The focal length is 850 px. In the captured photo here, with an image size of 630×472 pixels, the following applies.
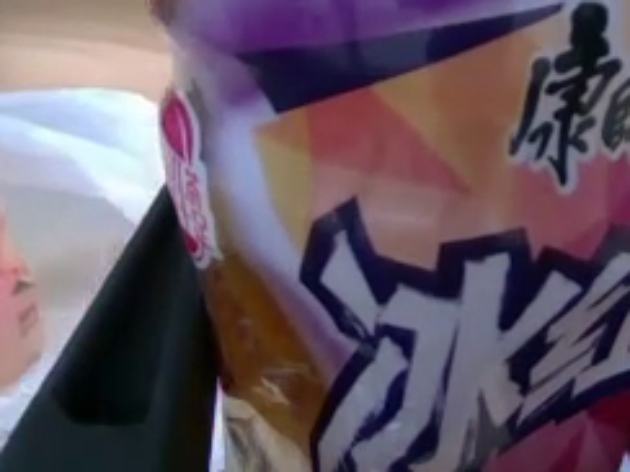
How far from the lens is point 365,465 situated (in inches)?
3.19

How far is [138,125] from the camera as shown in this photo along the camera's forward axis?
491 mm

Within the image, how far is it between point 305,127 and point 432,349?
0.022m

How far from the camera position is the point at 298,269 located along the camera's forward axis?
7.2 centimetres

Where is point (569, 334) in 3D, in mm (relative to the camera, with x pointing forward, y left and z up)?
(74, -22, -9)

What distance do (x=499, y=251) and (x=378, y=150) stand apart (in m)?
0.013

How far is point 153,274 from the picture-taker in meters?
0.099

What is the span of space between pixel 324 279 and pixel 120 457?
0.96 inches

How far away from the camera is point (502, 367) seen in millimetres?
74

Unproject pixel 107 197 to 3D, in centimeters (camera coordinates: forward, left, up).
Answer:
(49.0, 12.0, 2.2)

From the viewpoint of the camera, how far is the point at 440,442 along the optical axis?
0.078 metres

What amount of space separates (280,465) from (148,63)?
632 millimetres

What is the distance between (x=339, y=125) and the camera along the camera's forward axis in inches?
2.51

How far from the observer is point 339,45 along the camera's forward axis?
0.062 m

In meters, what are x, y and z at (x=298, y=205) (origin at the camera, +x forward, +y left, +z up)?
(0.069, 0.001, 0.002)

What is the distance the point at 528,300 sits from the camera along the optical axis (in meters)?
0.071
